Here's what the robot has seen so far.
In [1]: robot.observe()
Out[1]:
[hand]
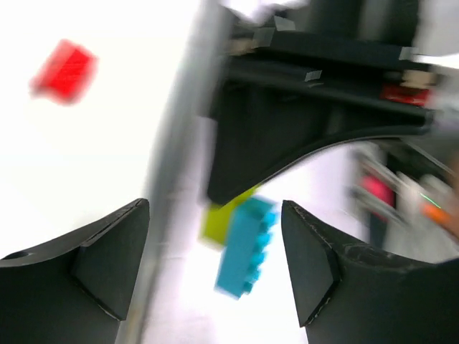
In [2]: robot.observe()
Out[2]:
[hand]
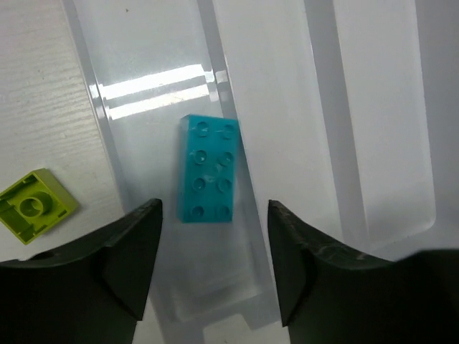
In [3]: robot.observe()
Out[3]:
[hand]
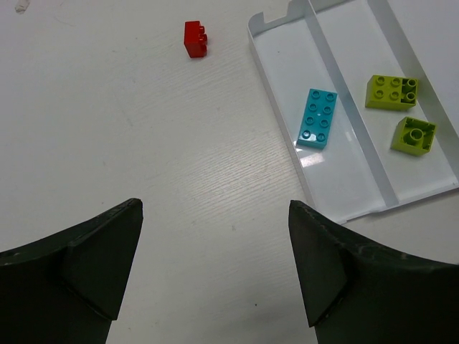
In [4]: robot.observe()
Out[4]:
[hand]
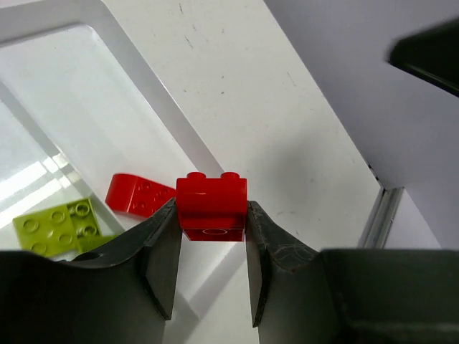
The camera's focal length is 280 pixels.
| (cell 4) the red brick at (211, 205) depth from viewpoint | 12.2 cm |
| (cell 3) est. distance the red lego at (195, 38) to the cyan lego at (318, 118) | 17.9 cm |
